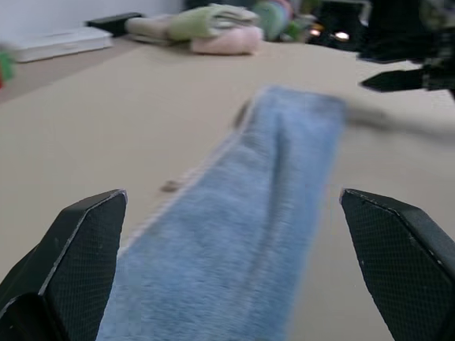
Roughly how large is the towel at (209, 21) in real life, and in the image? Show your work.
Actual size ≈ 17.3 cm
Opposite edges: (168, 32), (249, 11)
Apparent size = √((249 - 168)² + (32 - 11)²) = 84 px
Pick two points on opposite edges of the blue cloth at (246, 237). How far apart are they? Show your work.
Actual size ≈ 10.4 cm
Opposite edges: (162, 215), (306, 253)
Apparent size = √((306 - 162)² + (253 - 215)²) = 149 px
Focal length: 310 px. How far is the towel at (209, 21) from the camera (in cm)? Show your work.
Distance = focal length × actual size / apparent size = 310 × 17.3 / 84 = 63.8 cm
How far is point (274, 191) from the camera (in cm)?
25.2
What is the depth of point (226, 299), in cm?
16.9
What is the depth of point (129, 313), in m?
0.163
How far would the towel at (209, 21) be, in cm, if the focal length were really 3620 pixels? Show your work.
Distance = focal length × actual size / apparent size = 3620 × 17.3 / 84 = 745.5 cm
